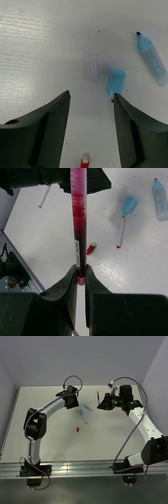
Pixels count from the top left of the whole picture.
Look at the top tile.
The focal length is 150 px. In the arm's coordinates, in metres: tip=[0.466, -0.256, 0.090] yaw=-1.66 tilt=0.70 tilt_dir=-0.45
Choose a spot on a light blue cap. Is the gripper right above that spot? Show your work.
Light blue cap: pixel (116, 82)
Spot straight below the gripper: (79, 78)
Error right in the picture ≈ 0.052 m
Error up in the picture ≈ -0.006 m
Picture right, in the arm's axes = (cos(yaw), sin(yaw)) = (cos(-1.66), sin(-1.66)) = (-0.089, -0.996)
Picture up, in the arm's axes = (-sin(yaw), cos(yaw)) = (0.996, -0.089)
Move = error right * picture right + error up * picture up = 0.052 * (-0.089, -0.996) + (-0.006) * (0.996, -0.089) = (-0.011, -0.051) m
Goal = tip + move = (0.466, -0.256) + (-0.011, -0.051) = (0.455, -0.307) m
Distance to move = sqrt((-0.011)^2 + (-0.051)^2) = 0.052 m
Lined up (within 0.02 m)? 0.052 >= 0.02, so no
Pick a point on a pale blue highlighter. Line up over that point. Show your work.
Pale blue highlighter: pixel (152, 60)
Spot straight below the gripper: (79, 78)
Error right in the picture ≈ 0.112 m
Error up in the picture ≈ 0.025 m
Picture right, in the arm's axes = (cos(yaw), sin(yaw)) = (cos(-1.66), sin(-1.66)) = (-0.089, -0.996)
Picture up, in the arm's axes = (-sin(yaw), cos(yaw)) = (0.996, -0.089)
Move = error right * picture right + error up * picture up = 0.112 * (-0.089, -0.996) + 0.025 * (0.996, -0.089) = (0.015, -0.114) m
Goal = tip + move = (0.466, -0.256) + (0.015, -0.114) = (0.481, -0.370) m
Distance to move = sqrt(0.015^2 + (-0.114)^2) = 0.115 m
Already lined up (within 0.02 m)? 0.115 >= 0.02, so no
